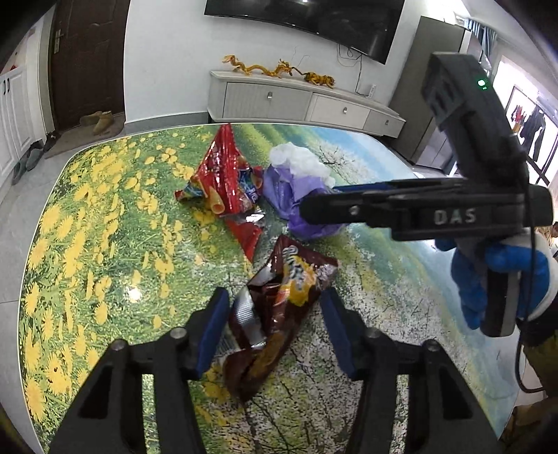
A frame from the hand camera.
Question: From the camera, how far is point [202, 332] (millimeters)? Just the number.
Answer: 76

Question: From the camera, how far is point [353, 315] (millimeters)? Just the number.
Answer: 86

Question: From the camera, how far is point [297, 68] (millimeters)? Just the number.
Answer: 1247

Question: From the camera, how far is point [113, 162] (millimeters)? Just the number.
Answer: 195

Question: From the camera, how far is point [312, 99] (millimeters)? Just the number.
Answer: 1228

Question: From the camera, how far is point [322, 405] (millimeters)? Just the number.
Answer: 94

Question: Where along the depth axis is point [190, 107], counting from the camera (millimeters)? Just the number.
Answer: 1224

Question: Roughly how far is point [202, 332] from point [113, 162] in the actual scene (millimeters)? Just the number.
Answer: 243

